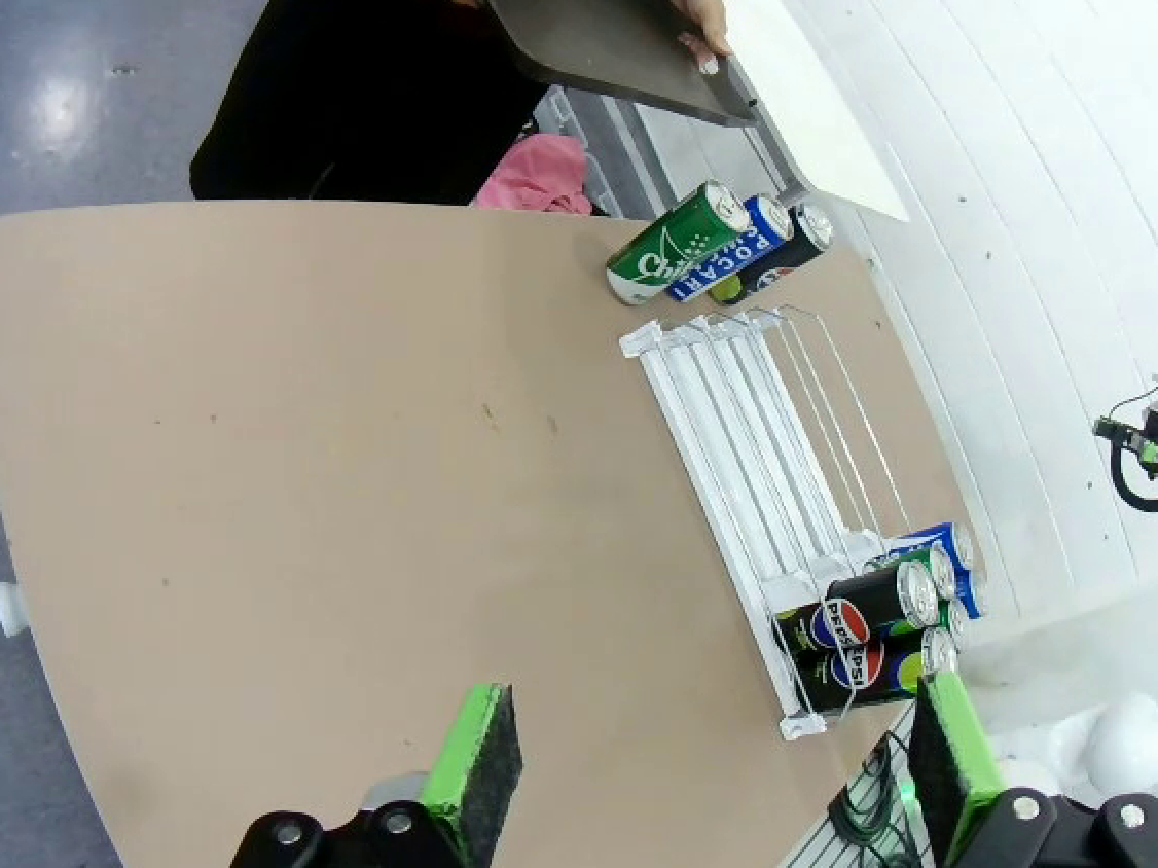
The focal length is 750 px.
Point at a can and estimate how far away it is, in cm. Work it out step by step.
Position in the image: (712, 219)
Edge pixels: (659, 220), (690, 264)
Size in the image = √((690 - 659)² + (264 - 220)²) = 54 px
True size ≈ 4.4 cm
Depth = focal length × true size / size in the image = 750 × 4.4 / 54 = 61.1 cm
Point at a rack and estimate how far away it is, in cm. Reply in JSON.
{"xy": [757, 395], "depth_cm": 74.3}
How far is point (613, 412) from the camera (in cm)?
59.5
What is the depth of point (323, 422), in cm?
41.9
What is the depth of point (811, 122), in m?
1.285
